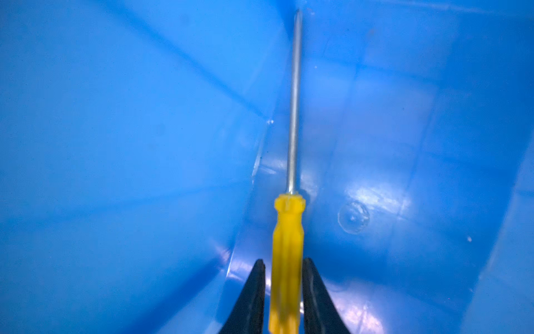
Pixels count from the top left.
<question>Should the arm shift up or down, in the image from its camera, to be aimed at the screwdriver located at <289, 228>? It may not be in the frame, in which case answer none.</question>
<answer>Up</answer>
